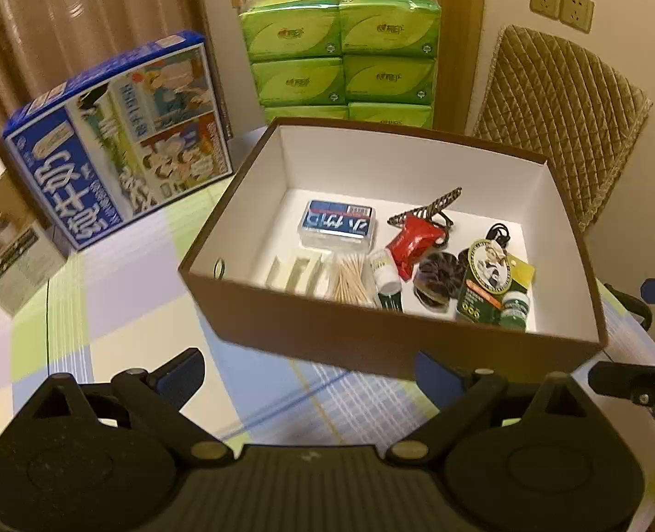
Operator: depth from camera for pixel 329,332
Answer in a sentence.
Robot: The depth of pixel 329,332 is 10.3 in.
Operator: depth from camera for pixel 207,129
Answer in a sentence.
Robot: The depth of pixel 207,129 is 17.2 in.
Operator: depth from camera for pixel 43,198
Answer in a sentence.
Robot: The depth of pixel 43,198 is 13.2 in.
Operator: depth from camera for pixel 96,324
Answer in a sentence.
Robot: The depth of pixel 96,324 is 14.0 in.
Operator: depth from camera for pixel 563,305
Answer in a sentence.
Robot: The depth of pixel 563,305 is 10.9 in.
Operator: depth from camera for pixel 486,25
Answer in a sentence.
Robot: The depth of pixel 486,25 is 23.8 in.
